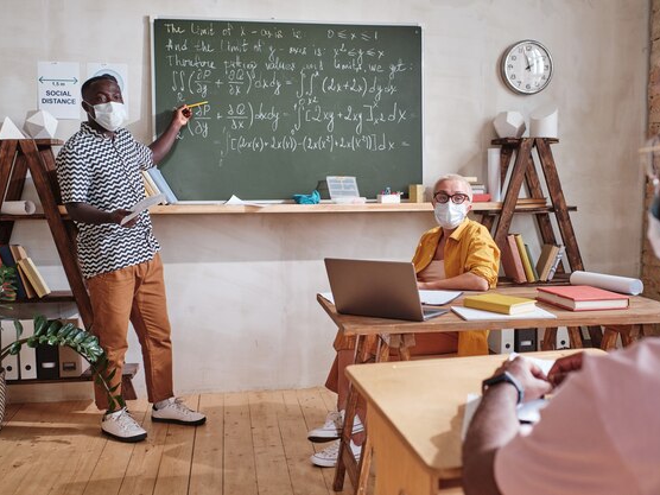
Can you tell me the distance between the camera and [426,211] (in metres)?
3.98

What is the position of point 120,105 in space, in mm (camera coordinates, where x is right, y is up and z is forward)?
(-989, 673, 3215)

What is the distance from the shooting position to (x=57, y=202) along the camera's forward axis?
3.53 metres

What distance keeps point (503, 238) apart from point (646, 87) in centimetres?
137

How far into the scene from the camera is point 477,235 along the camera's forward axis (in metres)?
2.94

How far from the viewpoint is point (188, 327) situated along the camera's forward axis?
3.84 metres

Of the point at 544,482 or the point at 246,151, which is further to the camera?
the point at 246,151

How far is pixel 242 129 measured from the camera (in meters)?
3.77

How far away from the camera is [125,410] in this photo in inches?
129

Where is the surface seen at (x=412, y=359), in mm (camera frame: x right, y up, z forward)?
(324, -439, 2650)

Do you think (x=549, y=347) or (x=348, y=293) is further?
(x=549, y=347)

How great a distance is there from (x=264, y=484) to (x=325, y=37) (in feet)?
7.90

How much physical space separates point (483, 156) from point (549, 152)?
372 millimetres

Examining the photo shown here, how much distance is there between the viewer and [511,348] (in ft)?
12.3

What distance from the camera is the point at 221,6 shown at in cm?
370

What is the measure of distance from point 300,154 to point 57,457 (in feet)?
6.43

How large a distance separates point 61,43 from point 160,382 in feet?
6.11

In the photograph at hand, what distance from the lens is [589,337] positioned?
13.6 feet

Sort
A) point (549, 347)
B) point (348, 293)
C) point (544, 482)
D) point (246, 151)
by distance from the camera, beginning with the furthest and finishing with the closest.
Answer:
point (246, 151) > point (549, 347) > point (348, 293) > point (544, 482)

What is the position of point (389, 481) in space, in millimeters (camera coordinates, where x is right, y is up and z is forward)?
(124, -485, 1398)

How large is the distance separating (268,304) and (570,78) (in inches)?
89.0

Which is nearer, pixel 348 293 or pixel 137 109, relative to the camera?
pixel 348 293

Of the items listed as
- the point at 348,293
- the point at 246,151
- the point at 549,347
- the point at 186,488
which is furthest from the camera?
the point at 246,151
